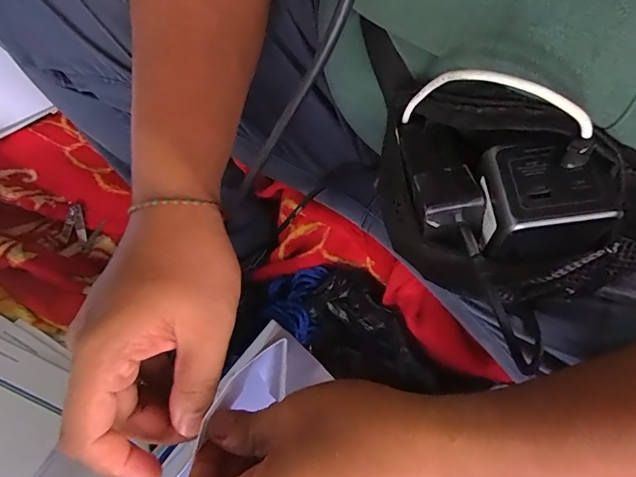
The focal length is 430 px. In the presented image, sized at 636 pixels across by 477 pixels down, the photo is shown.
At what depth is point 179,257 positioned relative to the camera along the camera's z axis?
22.4 cm

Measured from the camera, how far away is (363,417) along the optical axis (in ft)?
0.628

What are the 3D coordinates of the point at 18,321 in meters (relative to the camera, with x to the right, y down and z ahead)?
(-0.396, 0.110, 0.567)

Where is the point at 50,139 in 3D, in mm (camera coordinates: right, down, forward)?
(-428, -159, 686)

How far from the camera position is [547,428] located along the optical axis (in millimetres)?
171

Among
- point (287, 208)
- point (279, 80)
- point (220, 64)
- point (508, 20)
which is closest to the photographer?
point (508, 20)

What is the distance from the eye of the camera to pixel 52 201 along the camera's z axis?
0.647 m

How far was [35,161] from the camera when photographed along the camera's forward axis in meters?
0.663

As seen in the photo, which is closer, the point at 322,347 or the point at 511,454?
the point at 511,454

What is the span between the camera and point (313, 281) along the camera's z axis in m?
0.562

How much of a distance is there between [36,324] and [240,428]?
0.471 metres

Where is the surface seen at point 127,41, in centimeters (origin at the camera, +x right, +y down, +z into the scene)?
(-15.2, -15.7, 34.1)

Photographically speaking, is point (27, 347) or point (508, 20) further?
point (27, 347)

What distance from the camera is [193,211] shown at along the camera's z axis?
235 mm

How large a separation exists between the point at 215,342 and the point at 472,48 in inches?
7.80

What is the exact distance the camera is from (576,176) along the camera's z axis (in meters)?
0.203

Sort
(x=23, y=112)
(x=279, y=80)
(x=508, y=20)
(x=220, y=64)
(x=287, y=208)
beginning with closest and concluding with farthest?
(x=508, y=20), (x=220, y=64), (x=279, y=80), (x=287, y=208), (x=23, y=112)

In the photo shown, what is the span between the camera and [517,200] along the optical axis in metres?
0.205

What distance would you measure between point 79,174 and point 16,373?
0.987 ft

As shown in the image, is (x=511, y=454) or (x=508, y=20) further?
(x=508, y=20)

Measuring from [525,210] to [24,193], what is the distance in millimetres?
690

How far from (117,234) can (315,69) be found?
568mm

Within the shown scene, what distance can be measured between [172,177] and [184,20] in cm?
10.0
